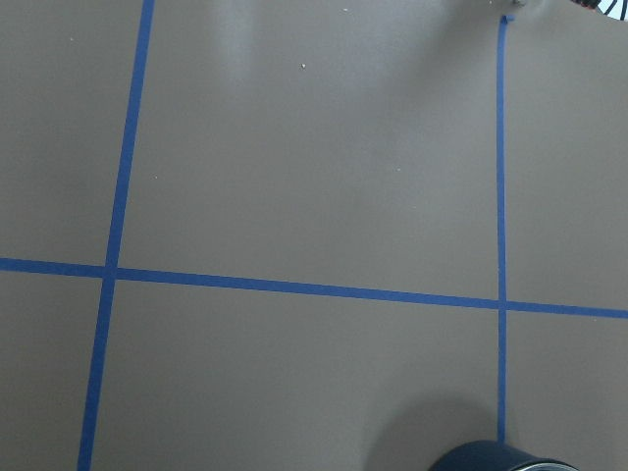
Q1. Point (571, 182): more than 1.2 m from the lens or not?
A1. no

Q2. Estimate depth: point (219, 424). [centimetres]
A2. 39.5 cm

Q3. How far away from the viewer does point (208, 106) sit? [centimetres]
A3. 42.5 cm

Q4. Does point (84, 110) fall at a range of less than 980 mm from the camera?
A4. yes

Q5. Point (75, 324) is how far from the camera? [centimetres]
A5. 37.2 cm

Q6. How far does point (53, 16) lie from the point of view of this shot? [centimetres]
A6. 39.3 cm

